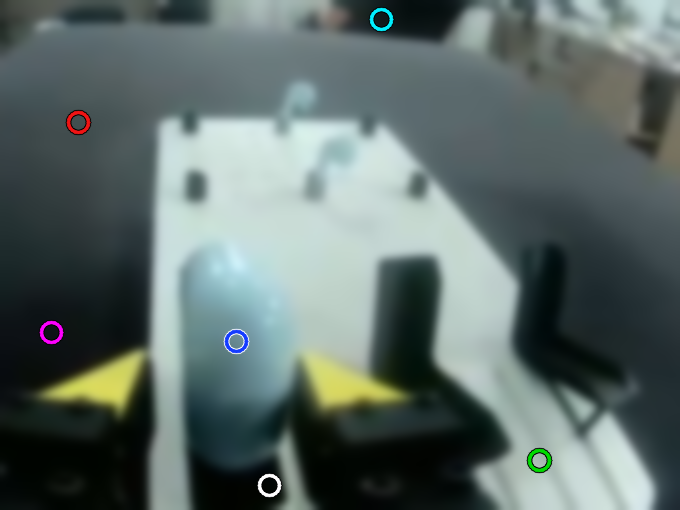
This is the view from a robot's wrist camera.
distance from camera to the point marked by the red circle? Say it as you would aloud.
Two hundred eighty-three millimetres.
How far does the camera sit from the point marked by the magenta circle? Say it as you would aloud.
One hundred forty-five millimetres.
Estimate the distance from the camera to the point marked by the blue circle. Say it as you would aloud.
Ninety-two millimetres.
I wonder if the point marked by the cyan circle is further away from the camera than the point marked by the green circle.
Yes.
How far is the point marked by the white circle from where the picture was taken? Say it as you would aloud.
Ninety-seven millimetres.
